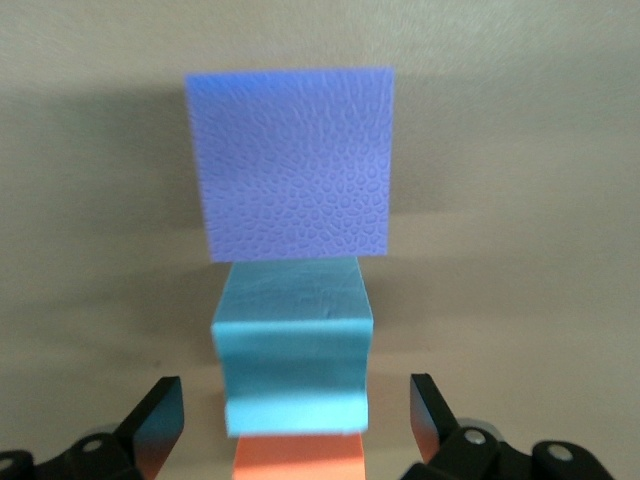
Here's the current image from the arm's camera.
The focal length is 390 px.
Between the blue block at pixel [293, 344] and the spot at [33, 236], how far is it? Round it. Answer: 15 cm.
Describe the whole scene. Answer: Three blocks, coloured purple-blue, light blue and orange, are lined up from top to bottom in the view against a plain beige background. Two black gripper fingers reach in from the lower left and lower right, and soft shadows fall on either side of the blocks.
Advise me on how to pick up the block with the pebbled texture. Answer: Grip it gently by two opposite sides and lift it straight away from the block it touches, so the others aren't disturbed.
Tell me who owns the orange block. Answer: Can't tell from the photo.
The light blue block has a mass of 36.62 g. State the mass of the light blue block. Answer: 36.62 g
